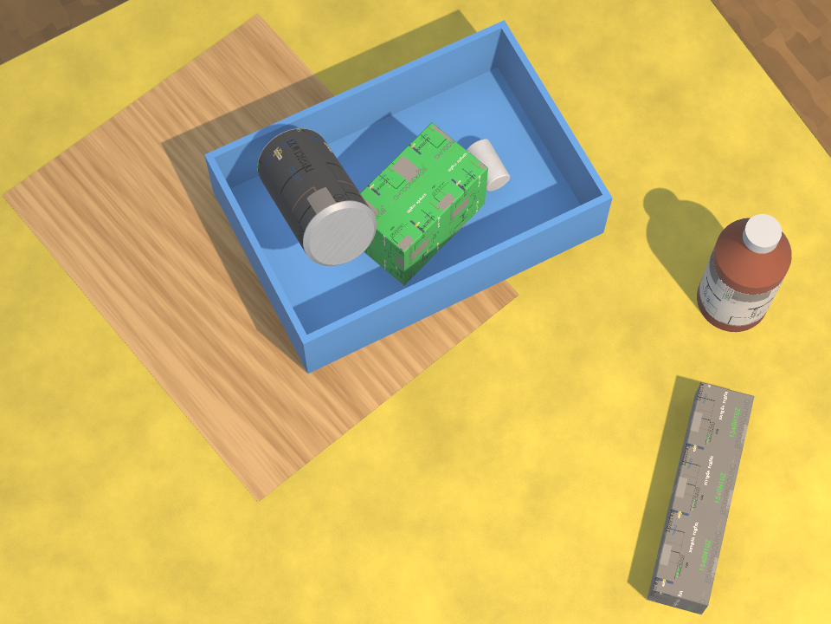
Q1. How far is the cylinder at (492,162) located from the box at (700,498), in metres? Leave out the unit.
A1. 0.36

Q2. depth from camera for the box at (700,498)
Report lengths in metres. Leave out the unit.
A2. 1.50

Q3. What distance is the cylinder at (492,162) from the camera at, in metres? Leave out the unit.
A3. 1.63

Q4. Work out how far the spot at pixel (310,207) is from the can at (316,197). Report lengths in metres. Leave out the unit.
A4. 0.01

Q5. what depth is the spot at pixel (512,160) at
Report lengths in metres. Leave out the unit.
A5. 1.66

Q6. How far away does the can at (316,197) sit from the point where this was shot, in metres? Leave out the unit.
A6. 1.48

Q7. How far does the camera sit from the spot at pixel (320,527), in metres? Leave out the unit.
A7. 1.53

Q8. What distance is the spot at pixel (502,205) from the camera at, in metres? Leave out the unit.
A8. 1.64

